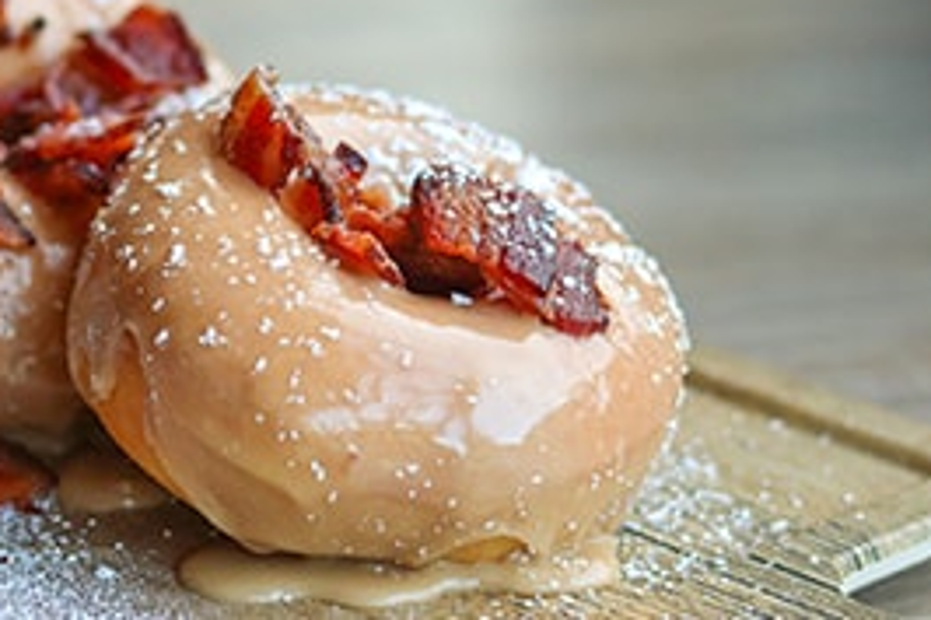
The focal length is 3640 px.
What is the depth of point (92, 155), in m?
0.581
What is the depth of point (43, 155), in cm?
58.5
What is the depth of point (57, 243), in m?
0.580
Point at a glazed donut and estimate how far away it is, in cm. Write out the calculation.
Location: (362, 348)
Edges: (89, 250), (670, 425)
Span in pixels = √((670 - 89)² + (425 - 250)²) = 607 px
Actual span ≈ 8.7 cm
Depth = focal length · actual span / span in pixels = 3640 · 8.7 / 607 = 52.2 cm
